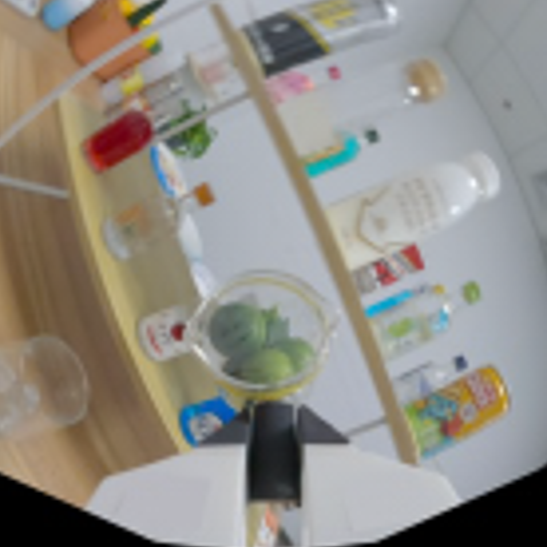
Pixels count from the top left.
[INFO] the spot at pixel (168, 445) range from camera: 24.6 cm
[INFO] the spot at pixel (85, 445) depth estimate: 31.7 cm
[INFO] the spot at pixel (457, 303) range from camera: 24.8 cm
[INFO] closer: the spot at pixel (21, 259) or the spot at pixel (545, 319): the spot at pixel (21, 259)
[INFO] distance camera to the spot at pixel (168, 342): 25.5 cm
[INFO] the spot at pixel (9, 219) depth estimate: 32.6 cm
